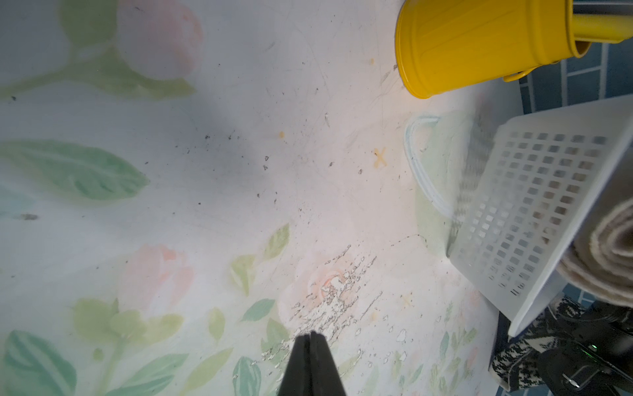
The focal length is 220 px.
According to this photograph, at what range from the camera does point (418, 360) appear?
34.2 centimetres

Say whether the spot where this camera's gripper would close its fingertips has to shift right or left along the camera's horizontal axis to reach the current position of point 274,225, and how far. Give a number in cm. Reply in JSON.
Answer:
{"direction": "left", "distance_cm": 2.9}

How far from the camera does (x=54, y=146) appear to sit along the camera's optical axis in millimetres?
107

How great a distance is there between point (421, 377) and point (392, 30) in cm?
45.1

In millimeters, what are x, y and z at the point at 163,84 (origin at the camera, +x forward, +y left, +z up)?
(126, 83, 66)

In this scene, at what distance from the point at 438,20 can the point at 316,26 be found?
0.103 m

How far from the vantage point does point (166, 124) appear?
0.424 ft

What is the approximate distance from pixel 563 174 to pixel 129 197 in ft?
1.187

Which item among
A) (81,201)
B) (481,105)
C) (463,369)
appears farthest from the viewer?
(463,369)

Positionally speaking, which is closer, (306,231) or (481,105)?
(306,231)

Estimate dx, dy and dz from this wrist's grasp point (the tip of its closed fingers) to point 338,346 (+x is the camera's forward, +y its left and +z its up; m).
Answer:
(0.142, -0.029, -0.086)

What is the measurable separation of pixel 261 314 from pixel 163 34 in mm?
186

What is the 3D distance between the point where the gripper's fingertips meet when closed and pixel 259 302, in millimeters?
96

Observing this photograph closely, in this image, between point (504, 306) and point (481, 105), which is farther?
point (481, 105)

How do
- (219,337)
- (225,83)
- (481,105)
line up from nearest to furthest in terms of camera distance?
(225,83) → (219,337) → (481,105)

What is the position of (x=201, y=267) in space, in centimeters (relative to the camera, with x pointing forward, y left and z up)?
(15.2, 7.5, -3.8)

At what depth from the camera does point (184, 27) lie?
0.127m

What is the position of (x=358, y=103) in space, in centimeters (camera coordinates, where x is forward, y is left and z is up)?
(20.3, -4.4, 9.0)

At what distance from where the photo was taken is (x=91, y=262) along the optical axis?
120 millimetres

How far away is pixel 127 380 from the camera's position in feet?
0.453

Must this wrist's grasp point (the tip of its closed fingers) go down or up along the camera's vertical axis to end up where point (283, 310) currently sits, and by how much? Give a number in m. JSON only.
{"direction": "down", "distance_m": 0.031}

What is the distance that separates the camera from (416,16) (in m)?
0.197

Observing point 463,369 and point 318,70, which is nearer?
point 318,70

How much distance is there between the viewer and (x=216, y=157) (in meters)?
0.146

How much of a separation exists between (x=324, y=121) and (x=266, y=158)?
0.060 m

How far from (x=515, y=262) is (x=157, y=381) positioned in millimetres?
348

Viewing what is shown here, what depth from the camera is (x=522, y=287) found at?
0.239 meters
